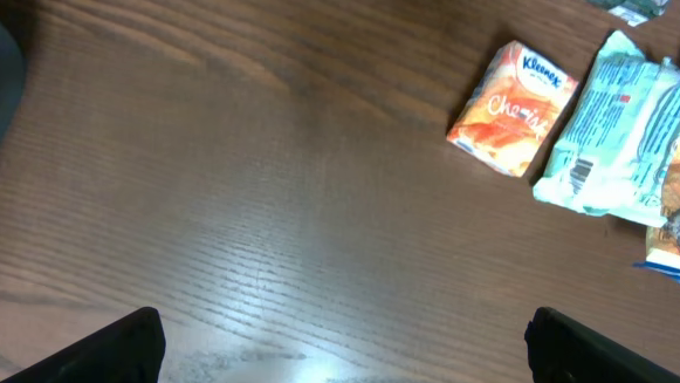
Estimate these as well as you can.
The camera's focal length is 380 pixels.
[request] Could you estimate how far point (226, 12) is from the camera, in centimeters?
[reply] Depth: 25.7 centimeters.
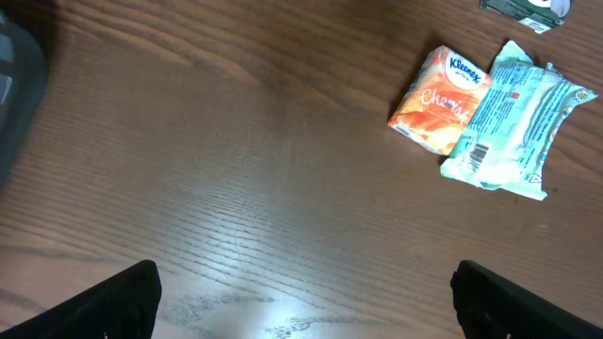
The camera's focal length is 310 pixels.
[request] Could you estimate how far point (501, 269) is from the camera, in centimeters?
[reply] Depth: 29.4 centimeters.
